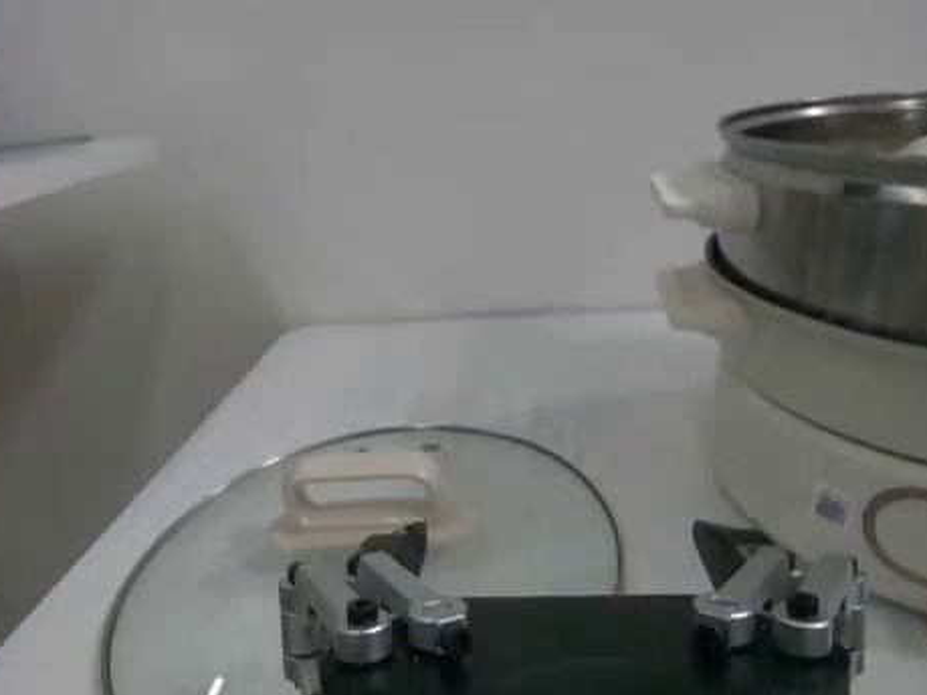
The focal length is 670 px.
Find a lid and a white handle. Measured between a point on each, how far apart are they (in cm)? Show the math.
Lid: at (524, 538), depth ≈ 39.8 cm
White handle: at (703, 194), depth ≈ 32.6 cm
Gap in the image plane ≈ 20.6 cm
Depth gap = 39.8 - 32.6 = 7.2 cm
Straight-line distance = √(gap in the image plane² + depth gap²) = √(20.6² + 7.2²) = 21.8 cm
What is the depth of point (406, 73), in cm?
62.1
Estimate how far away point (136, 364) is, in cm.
76.8
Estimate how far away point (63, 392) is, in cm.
78.6
